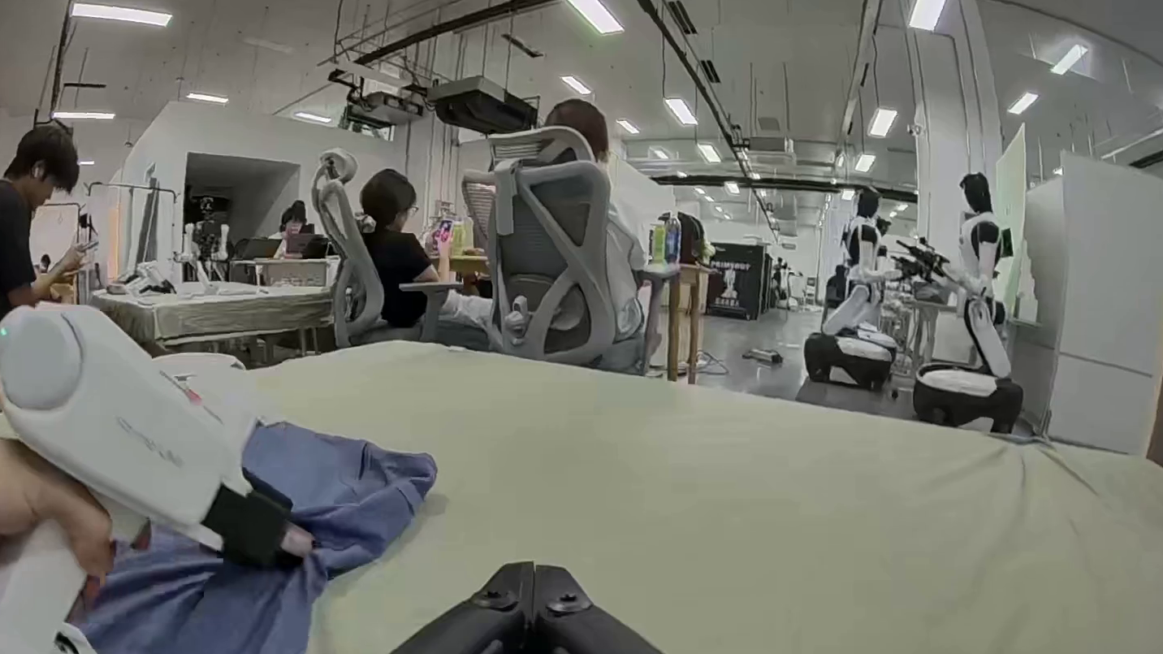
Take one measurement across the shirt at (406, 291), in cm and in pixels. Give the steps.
Physical span ≈ 35.3 cm
Edge pixels: (392, 232), (415, 324)
Span in pixels = √((415 - 392)² + (324 - 232)²) = 95 px
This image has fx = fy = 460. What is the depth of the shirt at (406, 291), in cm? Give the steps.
Depth = focal length × physical span / span in pixels = 460 × 35.3 / 95 = 170.9 cm
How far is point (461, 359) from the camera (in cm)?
108.3
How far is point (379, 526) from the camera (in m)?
0.34
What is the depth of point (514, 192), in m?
1.18
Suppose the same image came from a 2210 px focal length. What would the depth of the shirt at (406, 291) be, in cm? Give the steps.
Depth = focal length × physical span / span in pixels = 2210 × 35.3 / 95 = 821.2 cm
